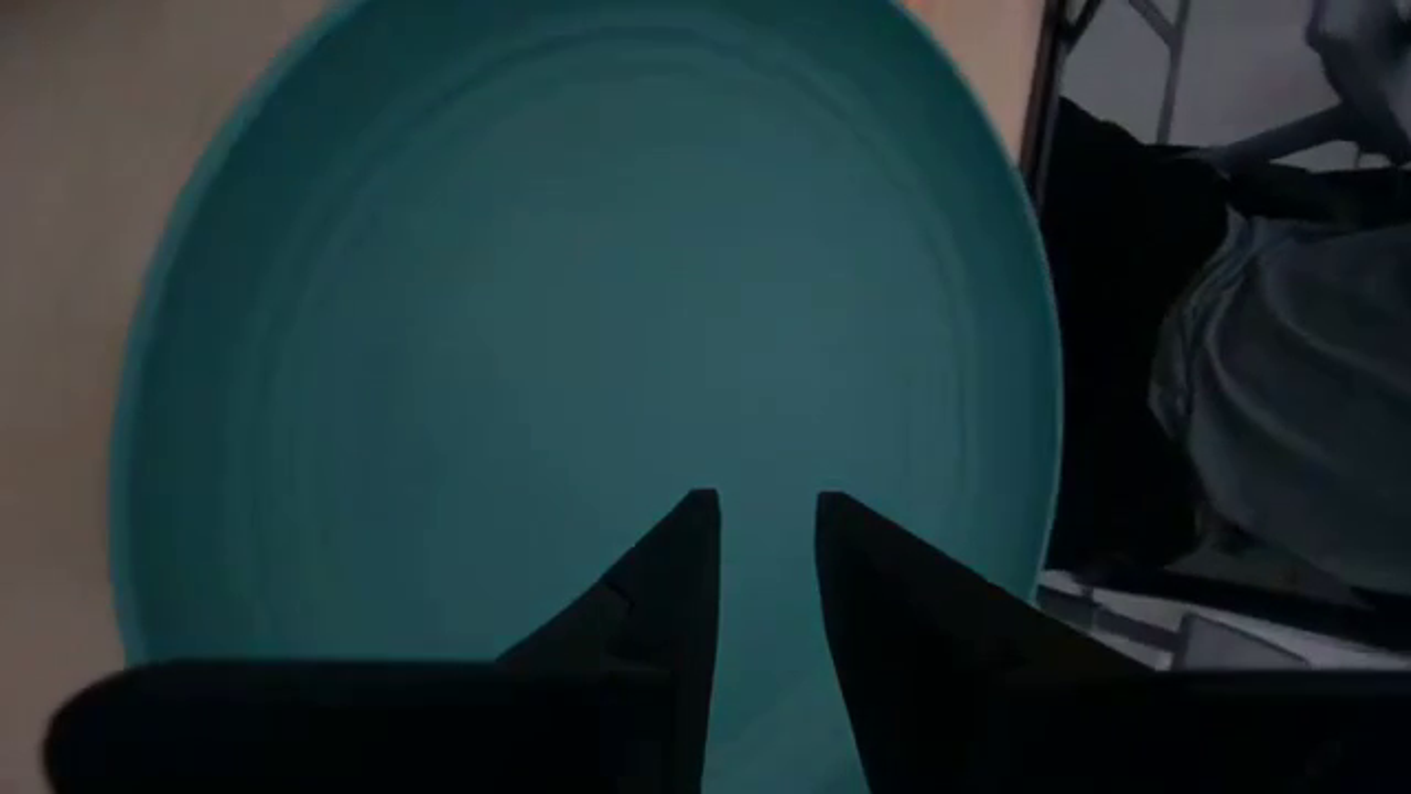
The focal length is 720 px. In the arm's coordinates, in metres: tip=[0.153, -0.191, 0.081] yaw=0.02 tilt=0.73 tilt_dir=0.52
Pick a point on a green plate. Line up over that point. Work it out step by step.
Green plate: pixel (600, 256)
Going straight down, the gripper lands at: (552, 478)
Error right in the image ~ 0.013 m
Error up in the image ~ 0.055 m
Image right, in the arm's axes = (cos(yaw), sin(yaw)) = (cos(0.02), sin(0.02)) = (1.000, 0.020)
Image up, in the arm's axes = (-sin(yaw), cos(yaw)) = (-0.020, 1.000)
Move = error right * image right + error up * image up = 0.013 * (1.000, 0.020) + 0.055 * (-0.020, 1.000) = (0.012, 0.055) m
New position = tip + move = (0.153, -0.191) + (0.012, 0.055) = (0.165, -0.136) m
Distance to move = sqrt(0.012**2 + 0.055**2) = 0.056 m
Lined up before moving (within 0.02 m)? 0.056 >= 0.02, so no
